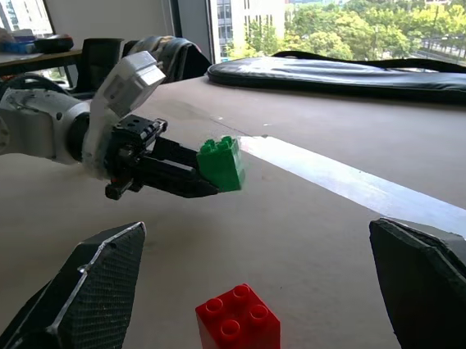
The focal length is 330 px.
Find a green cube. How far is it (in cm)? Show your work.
Position in the image: (217, 158)
Edges: (216, 143), (226, 191)
Apparent span = √((226 − 216)² + (191 − 143)²) = 49 px
True span ≈ 4.2 cm
Depth = focal length × true span / apparent span = 330 × 4.2 / 49 = 28.3 cm
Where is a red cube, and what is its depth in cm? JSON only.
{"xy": [239, 330], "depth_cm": 14.7}
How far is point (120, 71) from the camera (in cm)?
24.6
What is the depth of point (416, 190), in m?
0.297
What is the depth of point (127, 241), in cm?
8.8
